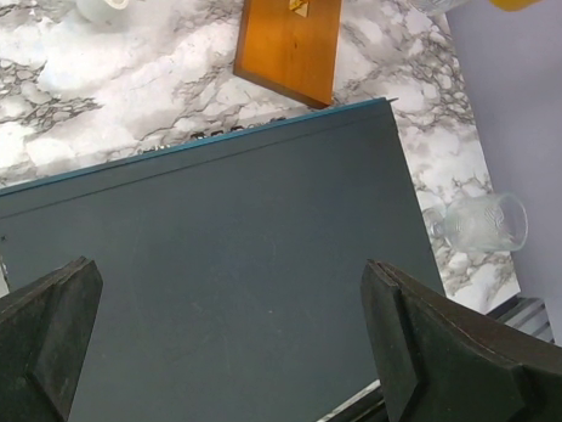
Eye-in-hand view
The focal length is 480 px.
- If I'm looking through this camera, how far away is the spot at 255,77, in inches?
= 20.0
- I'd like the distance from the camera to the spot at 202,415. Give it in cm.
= 39.8
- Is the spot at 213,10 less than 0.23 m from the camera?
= No.
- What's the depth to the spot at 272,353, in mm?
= 443
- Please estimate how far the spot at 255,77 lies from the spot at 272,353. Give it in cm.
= 28.3
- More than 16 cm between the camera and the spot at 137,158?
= Yes.
